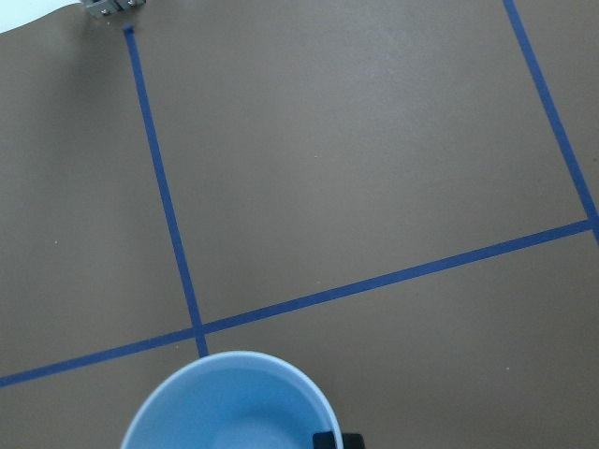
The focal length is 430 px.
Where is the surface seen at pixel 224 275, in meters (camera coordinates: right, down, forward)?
(-0.077, 0.053, 0.437)

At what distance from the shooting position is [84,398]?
43.8 centimetres

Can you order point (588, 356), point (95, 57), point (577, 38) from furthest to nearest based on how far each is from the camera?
point (95, 57), point (577, 38), point (588, 356)

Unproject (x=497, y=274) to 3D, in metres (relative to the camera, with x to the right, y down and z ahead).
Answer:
(0.184, 0.048, 0.402)

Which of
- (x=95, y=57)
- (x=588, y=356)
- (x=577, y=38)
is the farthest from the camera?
(x=95, y=57)

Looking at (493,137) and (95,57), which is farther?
(95,57)

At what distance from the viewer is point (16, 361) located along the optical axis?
454mm

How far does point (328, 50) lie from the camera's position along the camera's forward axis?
457 millimetres

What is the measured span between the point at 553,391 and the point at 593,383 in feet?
0.115

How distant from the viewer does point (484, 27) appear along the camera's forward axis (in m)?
0.438

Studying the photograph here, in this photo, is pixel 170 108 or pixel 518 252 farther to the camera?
pixel 170 108

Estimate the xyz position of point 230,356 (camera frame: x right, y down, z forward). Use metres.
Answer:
(-0.037, 0.073, 0.234)

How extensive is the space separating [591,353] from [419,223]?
0.188 m

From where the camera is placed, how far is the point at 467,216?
1.357ft

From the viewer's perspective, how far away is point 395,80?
1.452 ft

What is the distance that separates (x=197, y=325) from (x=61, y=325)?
0.488ft

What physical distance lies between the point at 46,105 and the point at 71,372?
0.980 ft

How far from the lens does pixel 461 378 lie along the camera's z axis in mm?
394

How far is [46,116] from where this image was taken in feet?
1.610

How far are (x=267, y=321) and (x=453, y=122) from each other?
0.270 meters

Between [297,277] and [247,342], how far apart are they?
0.265 ft

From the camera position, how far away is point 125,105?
0.479m

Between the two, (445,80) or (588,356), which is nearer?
(588,356)
